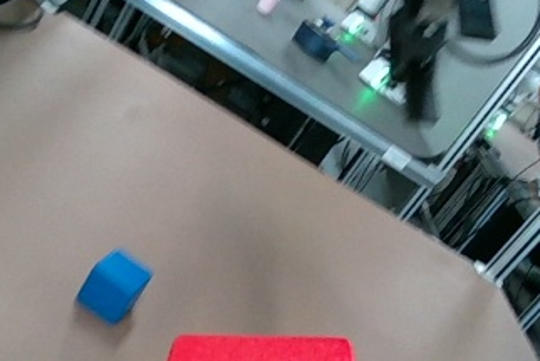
Is the blue block at pixel (114, 282) wider than a width of 40 mm? (yes/no)
yes

Should the blue block at pixel (114, 282) be moved right or left so that it lands in the horizontal middle of the photo?
right

